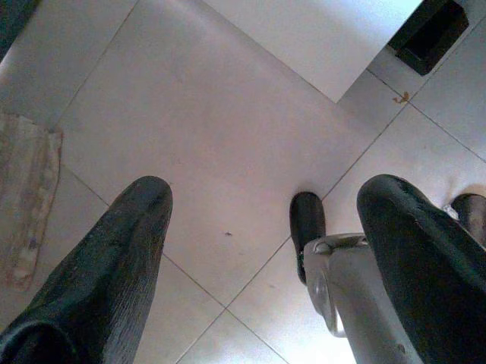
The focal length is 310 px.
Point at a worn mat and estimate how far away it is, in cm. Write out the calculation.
Position in the image: (26, 197)
Opposite edges: (31, 120), (31, 281)
Size in pixels = 281 − 120 = 161 px
Physical size ≈ 38.8 cm
Distance from the camera = focal length × physical size ÷ size in pixels = 310 × 38.8 ÷ 161 = 74.7 cm
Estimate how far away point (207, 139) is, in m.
0.647
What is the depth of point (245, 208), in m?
0.644
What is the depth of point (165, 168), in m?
0.666
